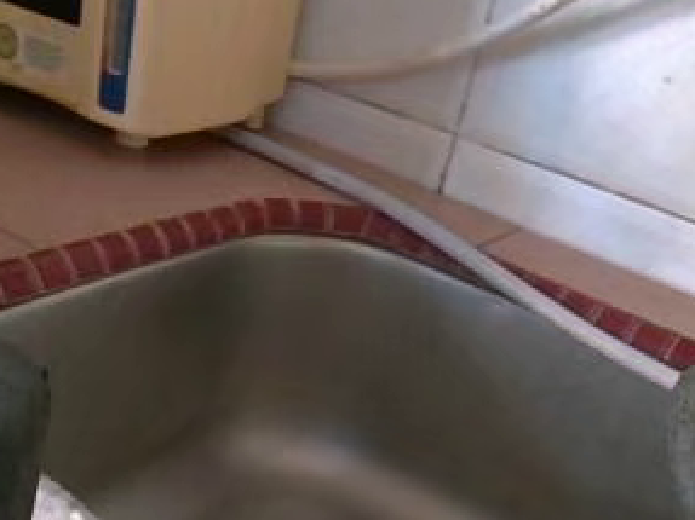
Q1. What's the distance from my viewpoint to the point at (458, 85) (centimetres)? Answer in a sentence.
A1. From where the picture was taken, the point at (458, 85) is about 57.3 centimetres away.

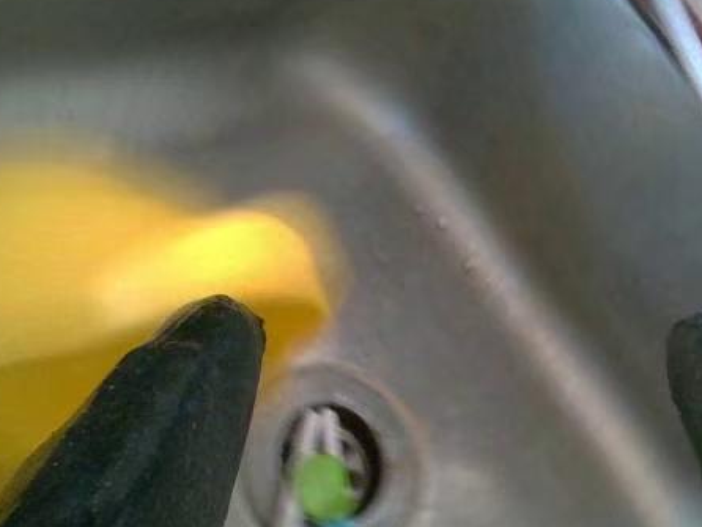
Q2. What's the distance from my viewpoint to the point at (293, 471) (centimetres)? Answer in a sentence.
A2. From where the picture was taken, the point at (293, 471) is about 26.7 centimetres away.

